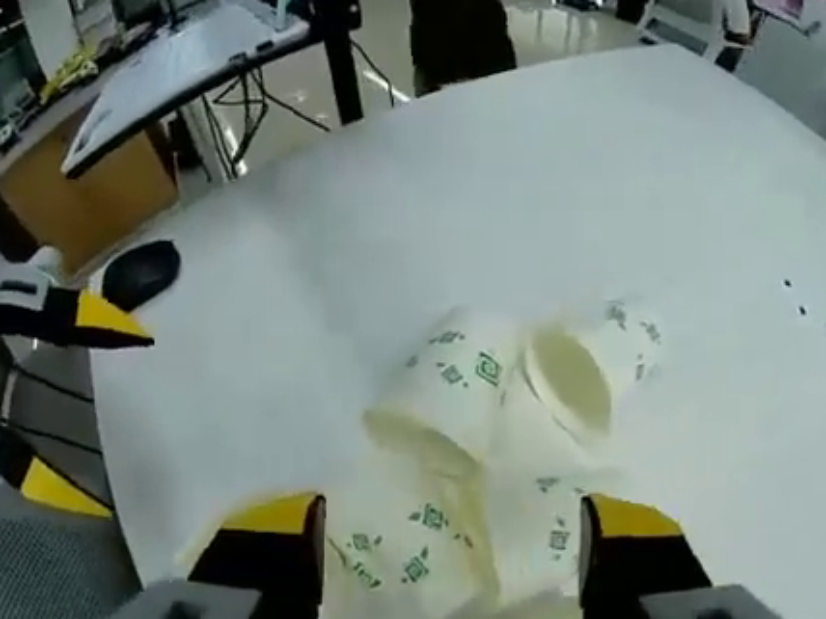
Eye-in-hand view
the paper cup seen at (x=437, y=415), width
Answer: roughly 5.4 centimeters
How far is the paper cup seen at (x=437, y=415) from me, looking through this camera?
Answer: roughly 18.6 centimeters
